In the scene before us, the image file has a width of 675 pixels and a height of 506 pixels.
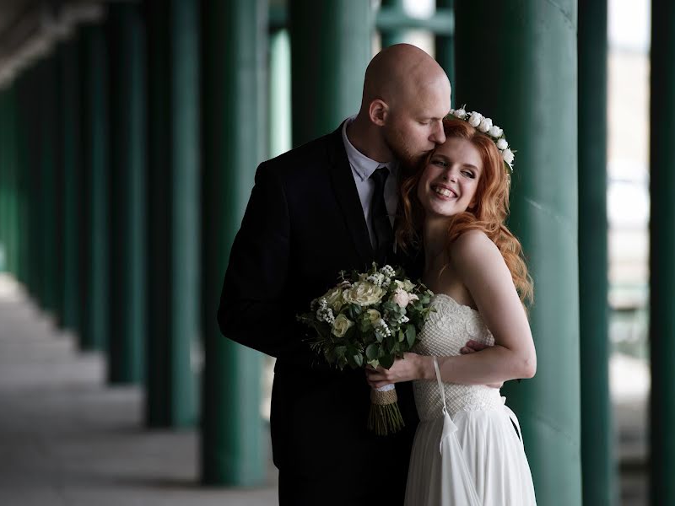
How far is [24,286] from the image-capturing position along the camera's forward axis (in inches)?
2174

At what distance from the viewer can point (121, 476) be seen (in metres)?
18.5

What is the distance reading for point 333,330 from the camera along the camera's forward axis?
727 centimetres

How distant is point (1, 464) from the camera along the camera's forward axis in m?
19.6

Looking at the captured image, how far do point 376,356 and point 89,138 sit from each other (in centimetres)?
2563

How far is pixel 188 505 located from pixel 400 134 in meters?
9.39

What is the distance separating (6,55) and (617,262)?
26036mm

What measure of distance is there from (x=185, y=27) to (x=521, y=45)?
39.0 ft

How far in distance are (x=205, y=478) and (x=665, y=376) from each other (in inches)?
151

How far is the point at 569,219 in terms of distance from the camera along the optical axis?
9.79 meters

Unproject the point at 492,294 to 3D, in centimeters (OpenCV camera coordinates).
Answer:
(52, 14, 752)

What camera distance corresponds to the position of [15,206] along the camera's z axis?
5912 centimetres

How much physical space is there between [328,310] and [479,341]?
2.35ft

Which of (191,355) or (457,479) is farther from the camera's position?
(191,355)

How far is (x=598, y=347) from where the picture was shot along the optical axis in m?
16.2

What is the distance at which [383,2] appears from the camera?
24.4 m

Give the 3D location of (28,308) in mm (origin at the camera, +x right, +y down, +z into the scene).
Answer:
(-6594, 1178, 47621)

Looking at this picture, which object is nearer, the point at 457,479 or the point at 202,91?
the point at 457,479

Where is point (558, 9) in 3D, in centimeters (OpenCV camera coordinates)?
(95, -105, 963)

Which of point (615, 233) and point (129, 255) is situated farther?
point (615, 233)

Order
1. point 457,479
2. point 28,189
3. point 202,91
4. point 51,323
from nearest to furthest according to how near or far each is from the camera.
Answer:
point 457,479, point 202,91, point 51,323, point 28,189

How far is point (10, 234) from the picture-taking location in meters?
62.4

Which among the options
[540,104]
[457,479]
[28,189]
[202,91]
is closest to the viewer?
[457,479]
